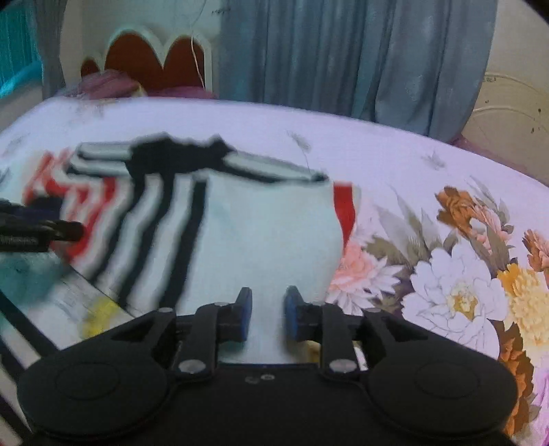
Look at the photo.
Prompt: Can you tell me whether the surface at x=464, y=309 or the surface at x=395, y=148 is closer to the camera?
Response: surface at x=464, y=309

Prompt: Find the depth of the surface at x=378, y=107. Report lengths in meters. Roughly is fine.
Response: 1.13

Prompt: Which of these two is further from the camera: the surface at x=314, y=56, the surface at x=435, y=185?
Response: surface at x=314, y=56

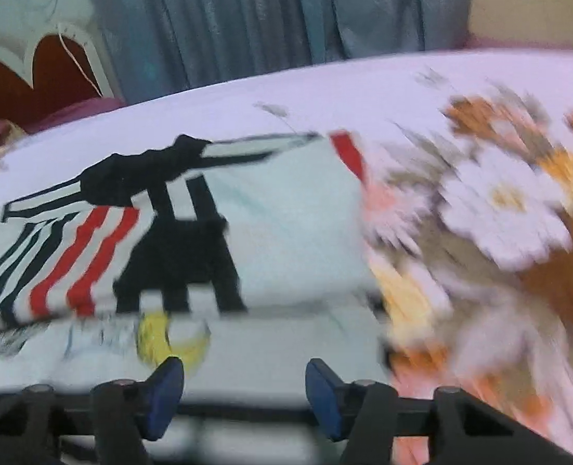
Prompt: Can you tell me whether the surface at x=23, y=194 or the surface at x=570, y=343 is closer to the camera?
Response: surface at x=570, y=343

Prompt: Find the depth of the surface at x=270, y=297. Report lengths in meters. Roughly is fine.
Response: 0.24

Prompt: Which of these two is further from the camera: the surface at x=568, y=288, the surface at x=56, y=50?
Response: surface at x=56, y=50

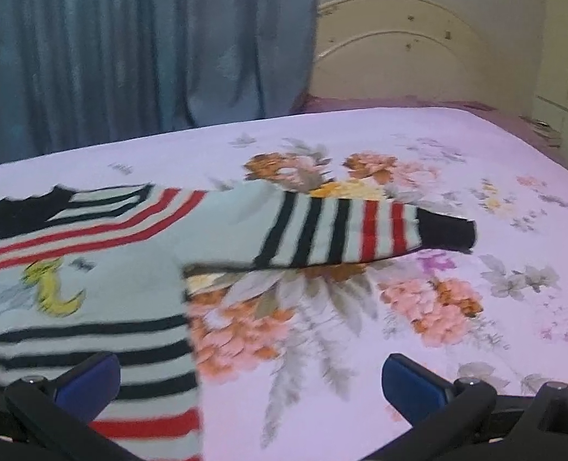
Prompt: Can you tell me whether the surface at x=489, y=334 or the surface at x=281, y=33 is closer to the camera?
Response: surface at x=489, y=334

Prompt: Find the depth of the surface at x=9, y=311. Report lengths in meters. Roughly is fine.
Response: 0.32

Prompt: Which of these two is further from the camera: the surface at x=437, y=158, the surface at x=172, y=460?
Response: surface at x=437, y=158

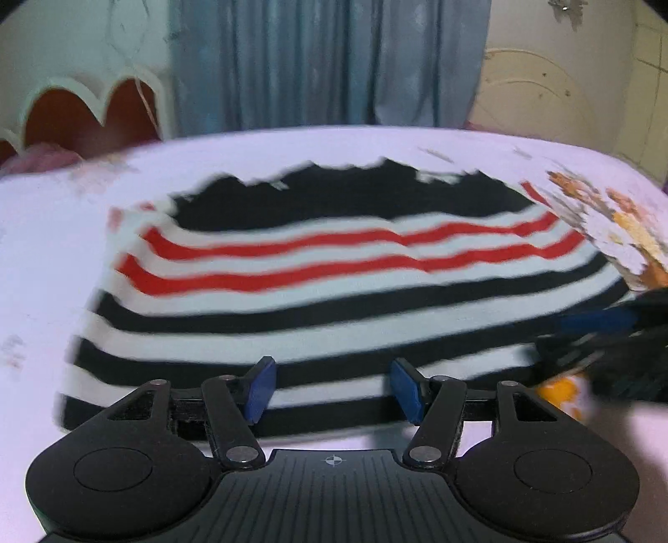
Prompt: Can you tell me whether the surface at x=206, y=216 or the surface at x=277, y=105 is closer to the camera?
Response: surface at x=206, y=216

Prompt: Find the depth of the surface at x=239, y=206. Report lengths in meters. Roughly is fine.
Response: 0.27

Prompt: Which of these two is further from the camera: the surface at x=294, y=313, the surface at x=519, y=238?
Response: surface at x=519, y=238

